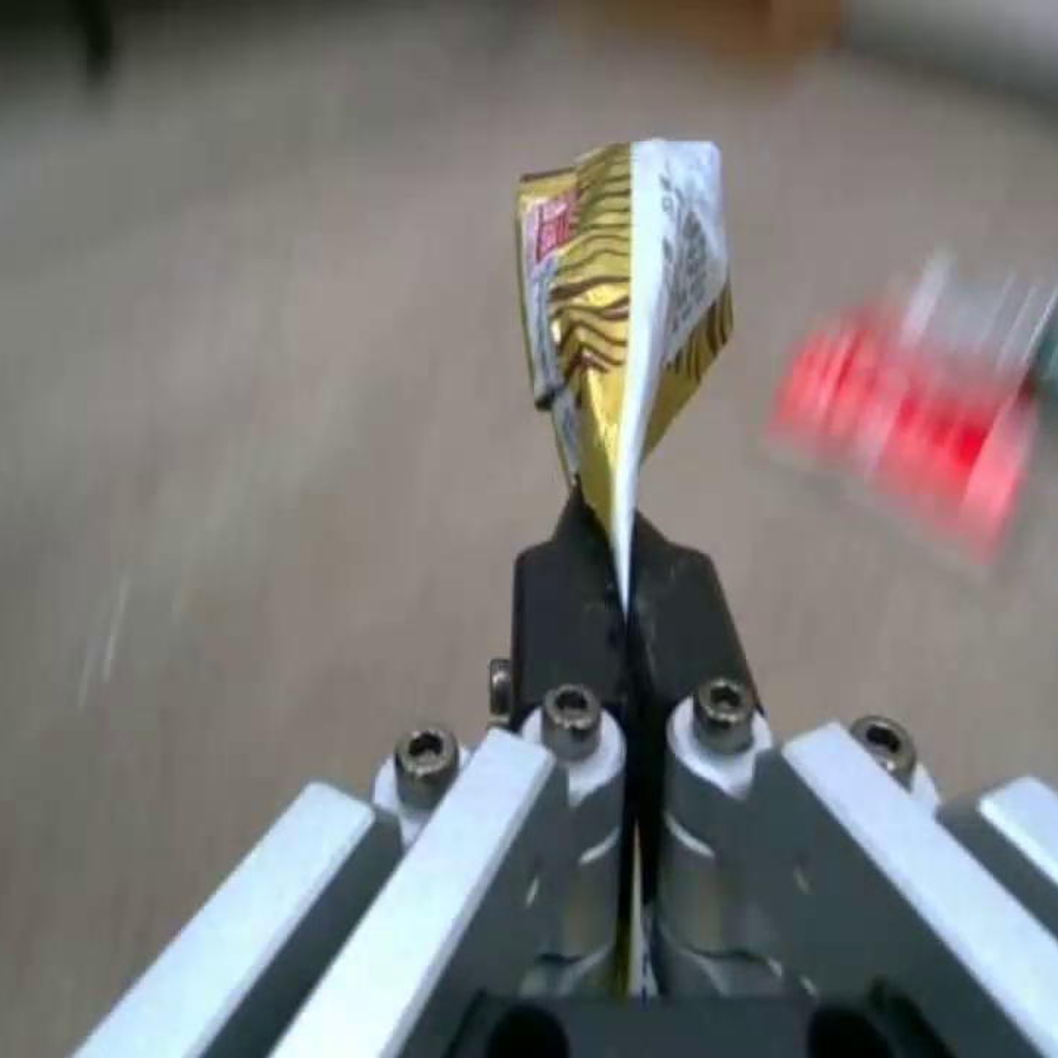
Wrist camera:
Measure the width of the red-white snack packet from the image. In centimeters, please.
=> 10.6 centimeters
